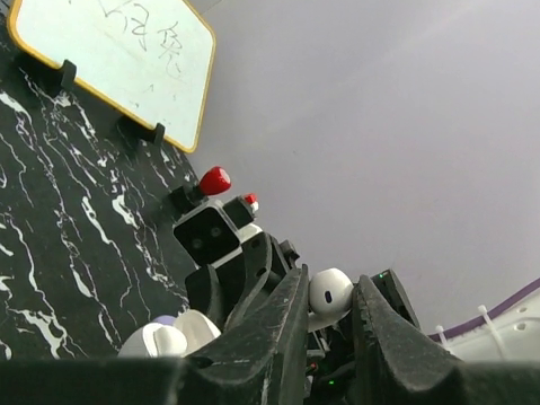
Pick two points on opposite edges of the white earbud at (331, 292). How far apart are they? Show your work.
Real size ≈ 1.8 cm
Opposite edges: (331, 269), (331, 324)
Size in pixels = 324 - 269 = 55 px
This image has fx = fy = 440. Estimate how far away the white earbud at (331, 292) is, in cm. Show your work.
Depth = focal length · real size / size in pixels = 440 · 1.8 / 55 = 14.4 cm
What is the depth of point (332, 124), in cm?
72.1
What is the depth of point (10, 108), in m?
0.40
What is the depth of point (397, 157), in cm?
70.2
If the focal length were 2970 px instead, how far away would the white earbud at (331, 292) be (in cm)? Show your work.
Depth = focal length · real size / size in pixels = 2970 · 1.8 / 55 = 97.2 cm
